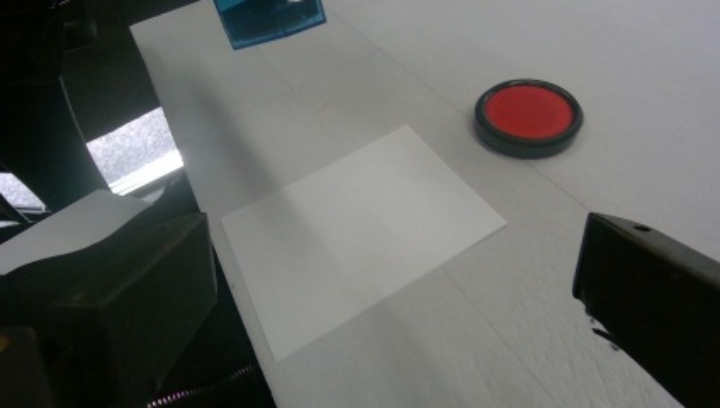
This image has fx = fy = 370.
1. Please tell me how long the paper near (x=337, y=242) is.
14.6 cm.
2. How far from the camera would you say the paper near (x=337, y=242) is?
22.4 cm.
